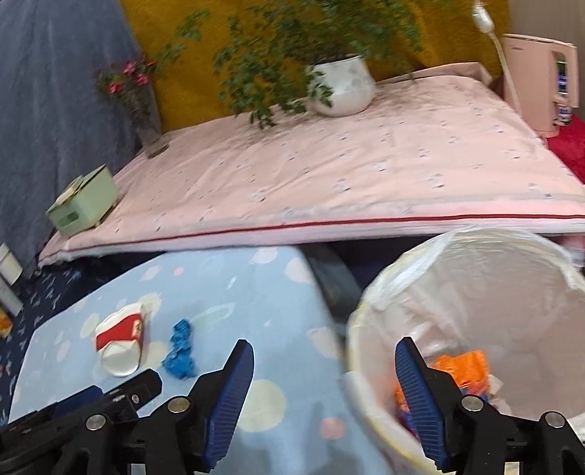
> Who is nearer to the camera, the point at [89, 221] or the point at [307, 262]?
The point at [307, 262].
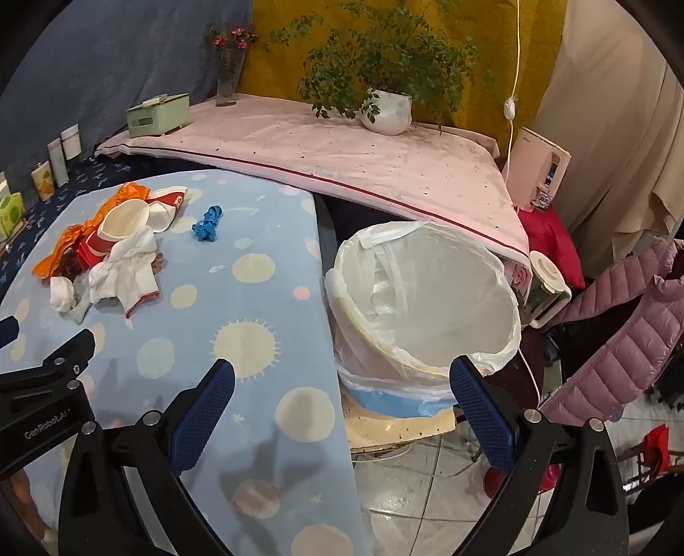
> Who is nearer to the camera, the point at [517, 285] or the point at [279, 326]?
The point at [279, 326].
